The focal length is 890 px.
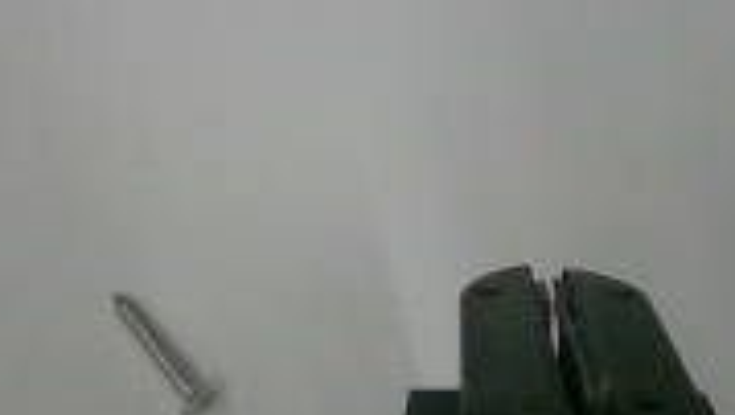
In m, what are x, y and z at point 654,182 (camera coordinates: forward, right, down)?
(0.153, 0.051, -0.004)

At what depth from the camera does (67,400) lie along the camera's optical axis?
0.514 feet

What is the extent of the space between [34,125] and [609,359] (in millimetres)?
119

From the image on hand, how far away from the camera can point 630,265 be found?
5.96 inches

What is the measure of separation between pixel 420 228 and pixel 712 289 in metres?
0.052

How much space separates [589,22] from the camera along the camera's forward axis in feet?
0.521

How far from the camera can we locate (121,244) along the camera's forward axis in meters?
0.160

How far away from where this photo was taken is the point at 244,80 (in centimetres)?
16.3

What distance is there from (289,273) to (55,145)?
4.7 centimetres

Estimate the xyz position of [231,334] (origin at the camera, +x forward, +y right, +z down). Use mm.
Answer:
(156, -23, 22)

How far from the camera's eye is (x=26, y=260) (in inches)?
6.34

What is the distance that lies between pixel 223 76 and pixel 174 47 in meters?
0.010

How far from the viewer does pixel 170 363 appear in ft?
0.508

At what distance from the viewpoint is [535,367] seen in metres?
0.081

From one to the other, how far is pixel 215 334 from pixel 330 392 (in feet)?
0.073

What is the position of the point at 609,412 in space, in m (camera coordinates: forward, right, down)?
(0.073, 0.021, 0.018)

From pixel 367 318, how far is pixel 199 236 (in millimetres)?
32

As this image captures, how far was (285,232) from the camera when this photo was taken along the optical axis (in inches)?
6.21
